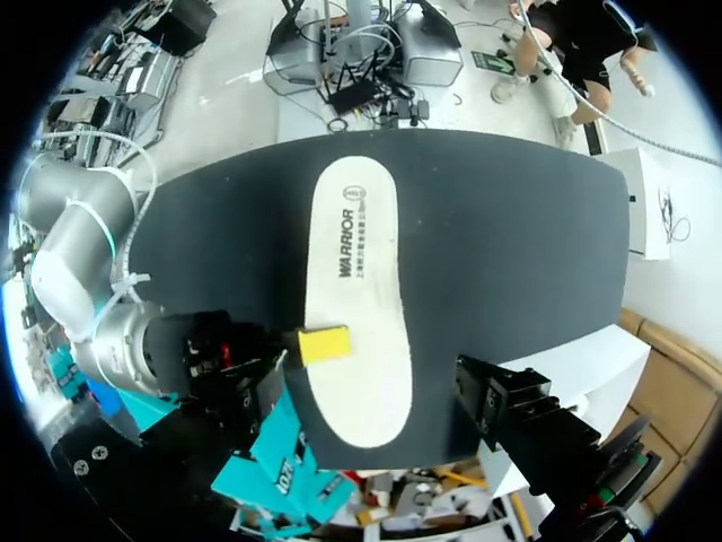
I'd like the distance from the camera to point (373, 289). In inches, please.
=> Maybe 7.1 in.
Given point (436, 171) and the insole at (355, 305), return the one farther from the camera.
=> Point (436, 171) is deeper.
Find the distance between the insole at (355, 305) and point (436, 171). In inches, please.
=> Approximately 8.9 in.
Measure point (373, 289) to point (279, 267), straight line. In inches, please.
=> Approximately 8.0 in.
